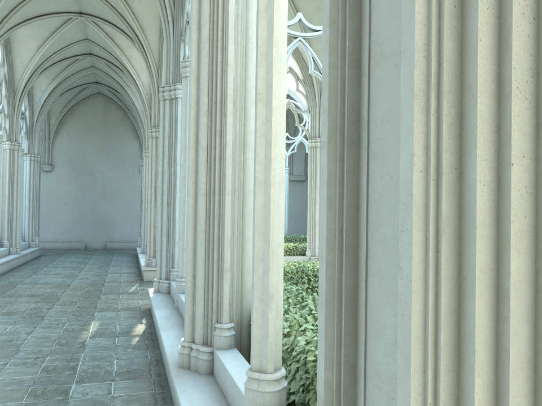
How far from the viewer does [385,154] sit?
1.16m

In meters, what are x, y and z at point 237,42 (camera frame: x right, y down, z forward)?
(-0.30, -1.45, 4.52)

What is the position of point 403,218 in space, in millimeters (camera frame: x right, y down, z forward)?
(245, 29, 925)

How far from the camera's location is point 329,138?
1.29m

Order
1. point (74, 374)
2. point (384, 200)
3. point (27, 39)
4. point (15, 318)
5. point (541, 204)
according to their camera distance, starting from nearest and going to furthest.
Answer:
point (541, 204), point (384, 200), point (74, 374), point (15, 318), point (27, 39)

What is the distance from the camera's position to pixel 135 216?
1007 inches

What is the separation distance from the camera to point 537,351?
32.7 inches

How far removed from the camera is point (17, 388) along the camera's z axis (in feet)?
16.3

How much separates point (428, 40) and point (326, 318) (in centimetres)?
72

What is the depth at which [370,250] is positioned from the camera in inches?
48.1

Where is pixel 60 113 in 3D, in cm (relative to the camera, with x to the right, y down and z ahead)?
(-1006, -428, 2412)

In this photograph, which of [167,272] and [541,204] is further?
[167,272]

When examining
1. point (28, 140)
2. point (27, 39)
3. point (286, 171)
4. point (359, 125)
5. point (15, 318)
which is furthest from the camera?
point (286, 171)

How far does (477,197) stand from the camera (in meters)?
0.84

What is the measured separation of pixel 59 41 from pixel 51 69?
320 cm

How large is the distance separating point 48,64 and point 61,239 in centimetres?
993

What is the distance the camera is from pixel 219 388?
13.1ft

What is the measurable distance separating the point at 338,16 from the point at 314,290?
25.2 ft

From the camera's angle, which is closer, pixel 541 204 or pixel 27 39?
pixel 541 204

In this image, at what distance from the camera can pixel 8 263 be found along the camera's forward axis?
49.6 feet

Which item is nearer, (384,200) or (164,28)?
(384,200)

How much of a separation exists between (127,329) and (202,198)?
395 centimetres

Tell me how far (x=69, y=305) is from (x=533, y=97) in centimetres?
983
